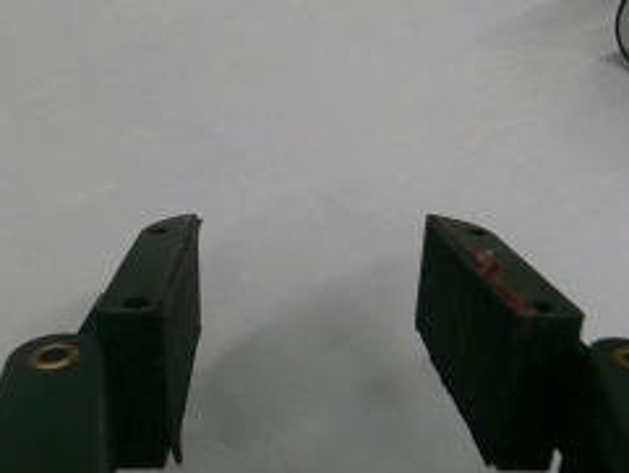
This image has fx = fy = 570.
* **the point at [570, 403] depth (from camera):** 7 cm.
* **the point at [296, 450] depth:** 11 cm.
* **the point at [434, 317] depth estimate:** 9 cm.
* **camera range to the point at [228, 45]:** 18 cm.
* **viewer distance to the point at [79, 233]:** 13 cm.
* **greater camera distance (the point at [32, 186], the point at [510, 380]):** The point at [32, 186].
